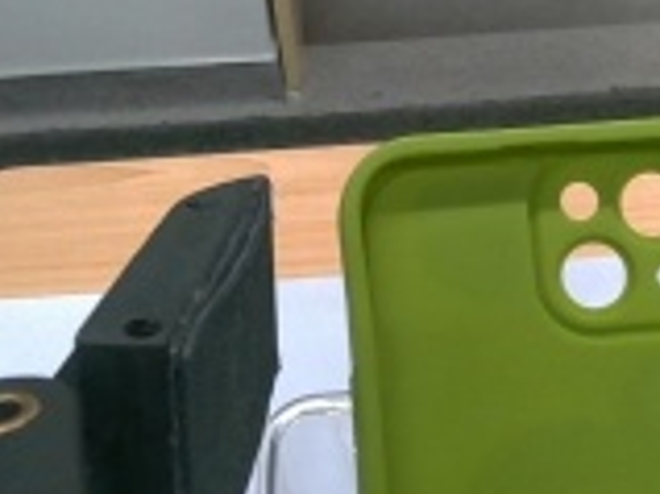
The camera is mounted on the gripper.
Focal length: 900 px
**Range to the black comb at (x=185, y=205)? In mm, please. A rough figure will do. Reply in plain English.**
I don't see any black comb in this image.

**Find any case and give the pixel.**
(x=550, y=462)

